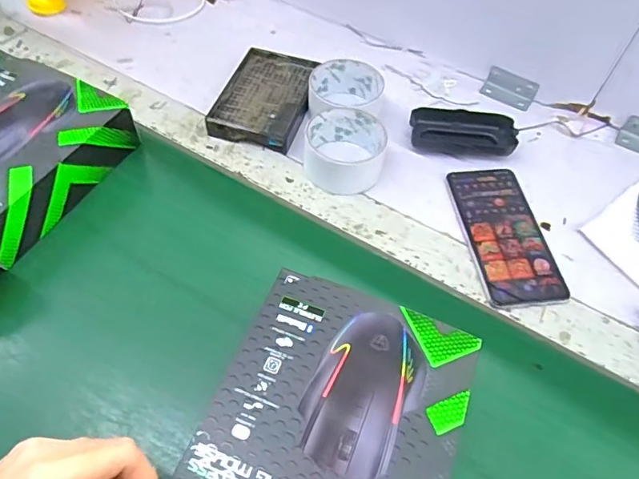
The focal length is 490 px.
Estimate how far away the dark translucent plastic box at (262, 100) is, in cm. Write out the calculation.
Opposite edges: (272, 51), (248, 142)
Actual size parallel to the image plane ≈ 10.7 cm
Apparent size = √((272 − 248)² + (142 − 51)²) = 94 px
Depth = focal length × actual size / apparent size = 490 × 10.7 / 94 = 55.8 cm
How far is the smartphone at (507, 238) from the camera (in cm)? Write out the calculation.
Opposite edges: (471, 171), (533, 305)
Actual size parallel to the image plane ≈ 14.3 cm
Apparent size = √((533 − 471)² + (305 − 171)²) = 148 px
Depth = focal length × actual size / apparent size = 490 × 14.3 / 148 = 47.3 cm
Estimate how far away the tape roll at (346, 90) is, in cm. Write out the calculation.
Opposite edges: (308, 87), (384, 87)
Actual size parallel to the image plane ≈ 8.6 cm
Apparent size = 384 − 308 = 76 px
Depth = focal length × actual size / apparent size = 490 × 8.6 / 76 = 55.4 cm
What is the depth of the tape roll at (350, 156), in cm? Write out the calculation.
Opposite edges: (345, 107), (345, 195)
Actual size parallel to the image plane ≈ 9.0 cm
Apparent size = 195 − 107 = 88 px
Depth = focal length × actual size / apparent size = 490 × 9.0 / 88 = 50.1 cm
